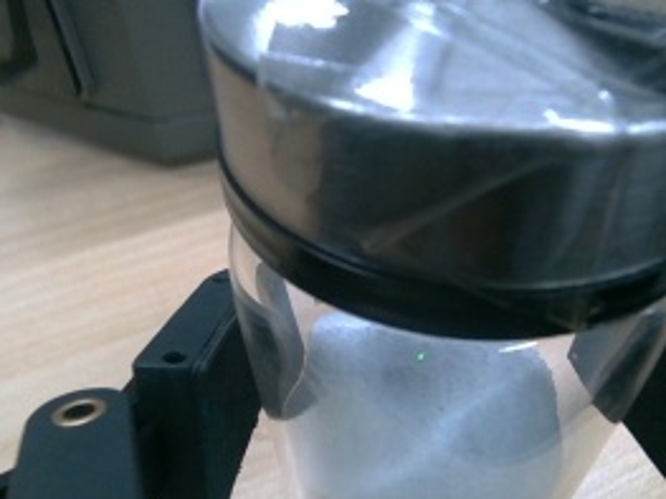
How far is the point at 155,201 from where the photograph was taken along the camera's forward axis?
0.253 meters

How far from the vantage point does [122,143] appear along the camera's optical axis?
0.860 feet

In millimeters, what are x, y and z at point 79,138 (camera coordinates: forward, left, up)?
(293, 129, 57)

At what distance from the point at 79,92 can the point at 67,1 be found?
0.040m

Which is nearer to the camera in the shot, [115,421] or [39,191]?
[115,421]

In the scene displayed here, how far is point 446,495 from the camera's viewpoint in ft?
0.215

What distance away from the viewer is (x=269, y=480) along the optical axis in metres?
0.159

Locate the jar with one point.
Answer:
(434, 469)

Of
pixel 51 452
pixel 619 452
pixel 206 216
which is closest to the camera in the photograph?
pixel 51 452

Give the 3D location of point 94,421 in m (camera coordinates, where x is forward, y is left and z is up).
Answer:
(0.063, 0.027, -0.019)

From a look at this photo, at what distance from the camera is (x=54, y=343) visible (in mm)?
198

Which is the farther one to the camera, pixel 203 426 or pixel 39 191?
pixel 39 191

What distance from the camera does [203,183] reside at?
0.262 m

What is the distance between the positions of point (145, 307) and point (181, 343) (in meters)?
0.144

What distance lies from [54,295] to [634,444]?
20.9 cm

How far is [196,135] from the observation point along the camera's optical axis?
0.252m

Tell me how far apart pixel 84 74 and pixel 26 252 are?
0.251ft

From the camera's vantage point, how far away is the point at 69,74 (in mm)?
236
